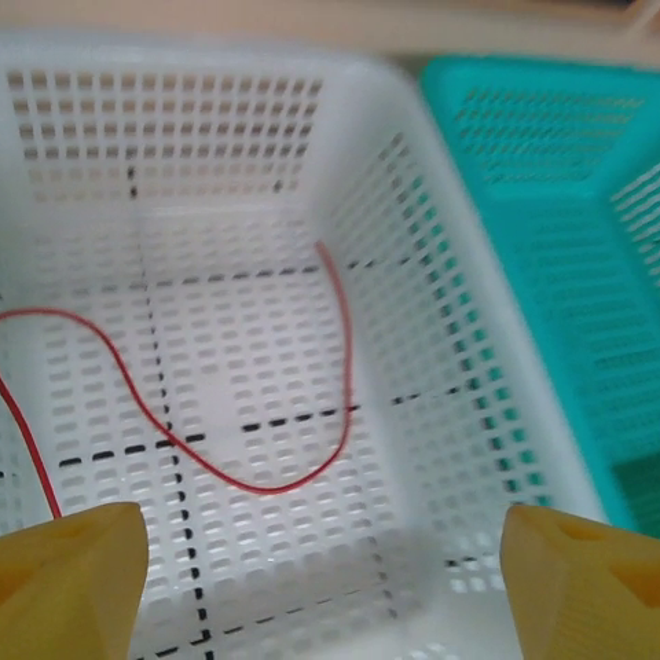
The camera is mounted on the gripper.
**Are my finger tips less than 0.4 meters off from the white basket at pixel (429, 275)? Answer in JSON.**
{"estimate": true}

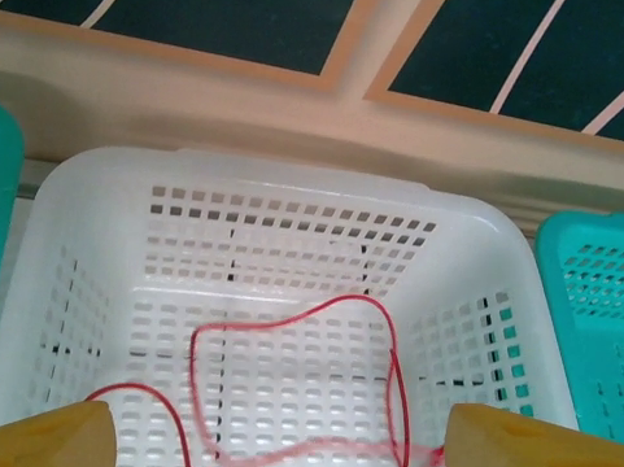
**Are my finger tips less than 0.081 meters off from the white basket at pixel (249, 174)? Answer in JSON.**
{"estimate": false}

